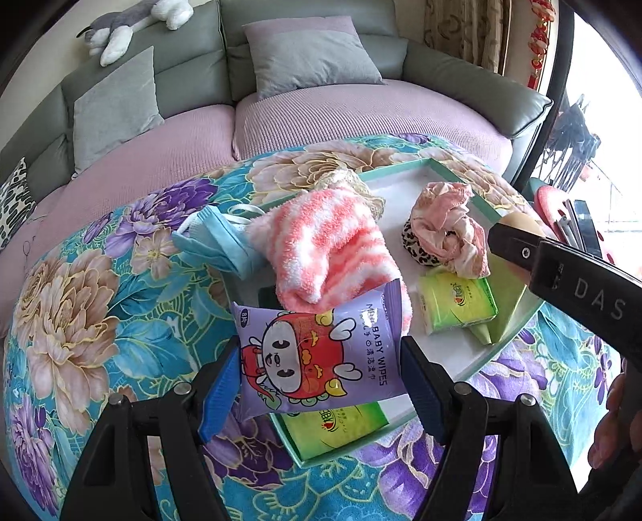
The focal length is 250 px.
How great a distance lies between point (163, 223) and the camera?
28.6 cm

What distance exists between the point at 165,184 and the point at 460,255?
464 millimetres

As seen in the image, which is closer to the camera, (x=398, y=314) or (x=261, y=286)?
(x=398, y=314)

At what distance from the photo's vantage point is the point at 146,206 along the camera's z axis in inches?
12.30

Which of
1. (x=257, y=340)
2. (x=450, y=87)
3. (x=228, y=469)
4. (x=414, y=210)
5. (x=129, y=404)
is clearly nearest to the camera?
(x=129, y=404)

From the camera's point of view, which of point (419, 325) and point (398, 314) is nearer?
point (398, 314)

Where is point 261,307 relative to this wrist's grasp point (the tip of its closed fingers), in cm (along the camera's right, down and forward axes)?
(-4.5, -1.1, 5.4)

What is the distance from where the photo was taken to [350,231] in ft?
0.547

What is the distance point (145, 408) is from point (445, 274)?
0.216 metres

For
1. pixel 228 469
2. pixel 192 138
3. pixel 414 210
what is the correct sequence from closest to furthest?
pixel 228 469 < pixel 414 210 < pixel 192 138

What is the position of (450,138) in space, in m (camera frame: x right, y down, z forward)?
(0.317, -0.336, 0.470)

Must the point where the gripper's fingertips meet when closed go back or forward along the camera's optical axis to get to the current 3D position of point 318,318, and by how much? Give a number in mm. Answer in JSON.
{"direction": "back", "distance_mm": 25}

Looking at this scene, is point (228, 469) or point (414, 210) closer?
point (228, 469)

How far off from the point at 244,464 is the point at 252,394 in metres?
0.109

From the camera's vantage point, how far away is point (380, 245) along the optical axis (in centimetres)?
16.0

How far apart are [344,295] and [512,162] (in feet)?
2.981

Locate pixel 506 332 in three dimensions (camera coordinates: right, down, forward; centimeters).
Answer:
(17.3, 5.2, 17.6)

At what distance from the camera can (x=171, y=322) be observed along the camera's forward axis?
20.8 cm

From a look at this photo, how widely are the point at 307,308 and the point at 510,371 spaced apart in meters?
0.198

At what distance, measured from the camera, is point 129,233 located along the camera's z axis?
0.931ft

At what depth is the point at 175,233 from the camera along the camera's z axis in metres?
0.190

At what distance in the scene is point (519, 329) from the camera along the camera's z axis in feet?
0.531

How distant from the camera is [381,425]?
0.139 meters

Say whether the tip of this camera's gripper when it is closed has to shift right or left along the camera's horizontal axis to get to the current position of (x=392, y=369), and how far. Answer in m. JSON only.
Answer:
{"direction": "right", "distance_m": 0.032}

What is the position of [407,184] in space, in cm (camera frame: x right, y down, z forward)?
(11.5, -12.0, 29.4)

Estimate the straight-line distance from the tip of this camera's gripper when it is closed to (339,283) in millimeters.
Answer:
39

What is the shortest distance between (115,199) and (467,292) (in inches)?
23.10
